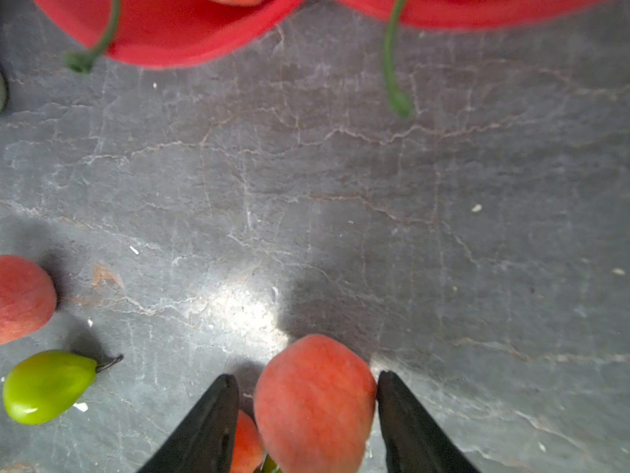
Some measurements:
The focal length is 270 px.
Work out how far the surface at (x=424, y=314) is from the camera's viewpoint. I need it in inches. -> 4.1
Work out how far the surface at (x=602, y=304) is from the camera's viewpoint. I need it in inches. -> 3.6
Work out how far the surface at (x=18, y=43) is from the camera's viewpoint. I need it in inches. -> 4.9
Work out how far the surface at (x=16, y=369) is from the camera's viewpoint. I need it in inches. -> 4.9
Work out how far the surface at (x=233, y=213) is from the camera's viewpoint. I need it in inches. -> 4.5
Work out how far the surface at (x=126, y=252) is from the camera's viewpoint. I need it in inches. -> 5.1
